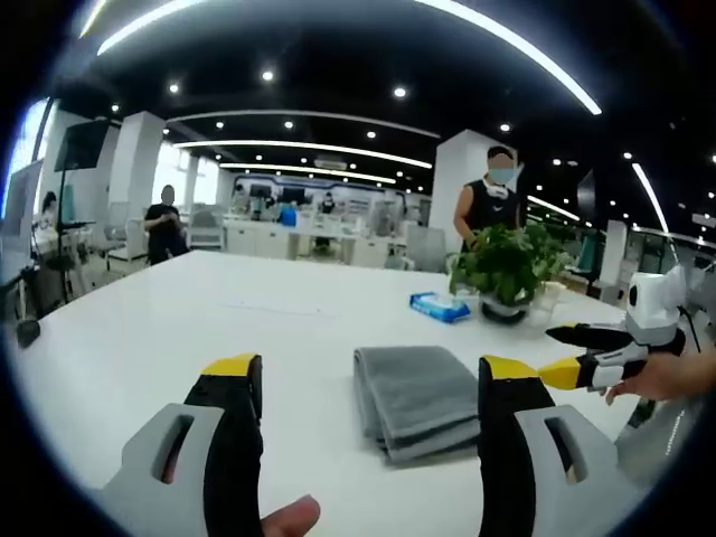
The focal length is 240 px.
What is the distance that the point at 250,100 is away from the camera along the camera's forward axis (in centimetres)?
271.6

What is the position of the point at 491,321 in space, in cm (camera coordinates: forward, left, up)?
(63.2, -37.4, -18.7)

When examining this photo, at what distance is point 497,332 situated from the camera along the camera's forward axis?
0.559 metres

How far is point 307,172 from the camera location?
5.331 metres

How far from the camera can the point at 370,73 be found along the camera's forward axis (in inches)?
90.80

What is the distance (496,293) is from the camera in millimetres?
576

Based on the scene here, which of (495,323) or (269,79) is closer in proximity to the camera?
(495,323)

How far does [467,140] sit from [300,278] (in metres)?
3.245

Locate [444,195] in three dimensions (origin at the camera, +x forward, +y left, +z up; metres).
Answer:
(3.694, -1.268, 1.069)

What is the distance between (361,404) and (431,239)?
2.474 metres

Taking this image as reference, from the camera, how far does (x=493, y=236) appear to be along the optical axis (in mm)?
647

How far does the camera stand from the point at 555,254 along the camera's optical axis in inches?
21.48

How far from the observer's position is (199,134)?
136.61 inches

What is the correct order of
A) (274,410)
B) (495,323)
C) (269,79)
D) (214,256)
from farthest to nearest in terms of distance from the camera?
1. (269,79)
2. (214,256)
3. (495,323)
4. (274,410)

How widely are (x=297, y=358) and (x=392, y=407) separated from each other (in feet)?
0.690

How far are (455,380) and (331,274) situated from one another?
2.642ft

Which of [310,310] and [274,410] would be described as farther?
[310,310]

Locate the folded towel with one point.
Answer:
(423,399)
